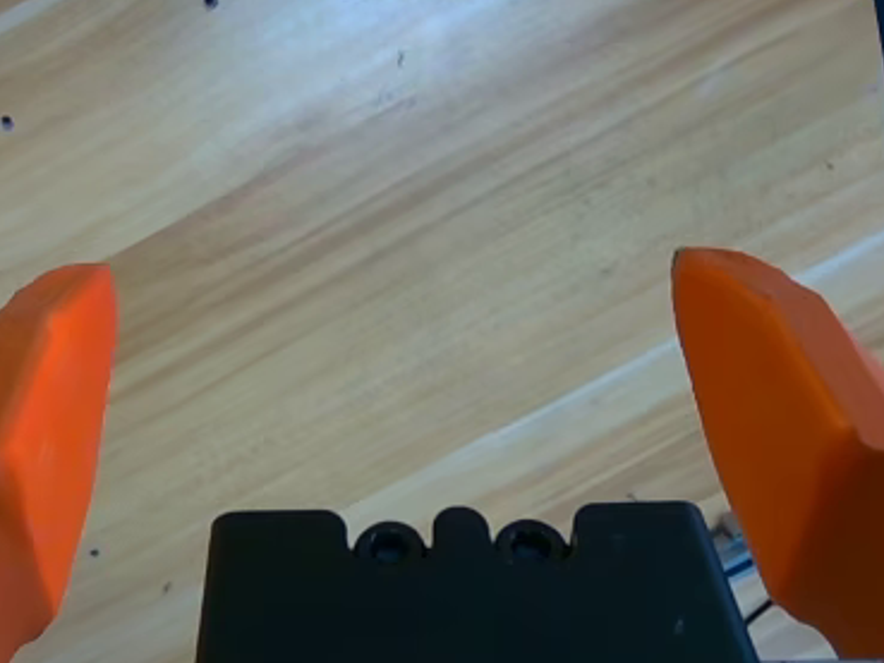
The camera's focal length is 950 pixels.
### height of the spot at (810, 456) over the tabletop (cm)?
19.7cm

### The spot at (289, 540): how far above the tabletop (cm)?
20.6cm

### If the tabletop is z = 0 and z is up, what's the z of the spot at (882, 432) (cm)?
20.1cm

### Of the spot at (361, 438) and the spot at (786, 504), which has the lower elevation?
the spot at (361, 438)

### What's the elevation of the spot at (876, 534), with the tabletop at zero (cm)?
20.6cm

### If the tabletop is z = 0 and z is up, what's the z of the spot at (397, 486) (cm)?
0.0cm

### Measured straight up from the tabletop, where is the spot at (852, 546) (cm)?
20.4cm

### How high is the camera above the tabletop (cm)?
26.5cm

